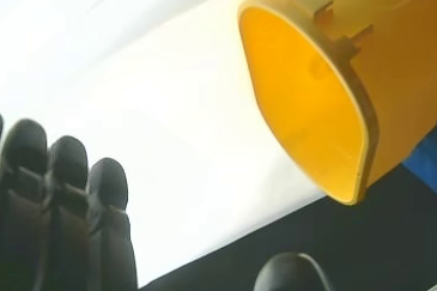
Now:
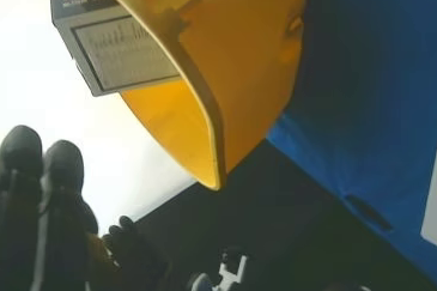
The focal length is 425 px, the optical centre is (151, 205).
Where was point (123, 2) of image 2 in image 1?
[302, 32]
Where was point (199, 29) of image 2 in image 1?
[367, 55]
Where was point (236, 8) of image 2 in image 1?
[401, 38]
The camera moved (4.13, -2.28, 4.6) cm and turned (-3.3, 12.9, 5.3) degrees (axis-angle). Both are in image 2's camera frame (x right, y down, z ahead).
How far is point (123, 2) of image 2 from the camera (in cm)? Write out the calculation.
In image 1: (302, 32)
Lens distortion: too large to triangulate
Depth ~ 22.4 cm
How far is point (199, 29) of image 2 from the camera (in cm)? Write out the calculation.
In image 1: (367, 55)
Lens distortion: too large to triangulate
Depth ~ 23.5 cm
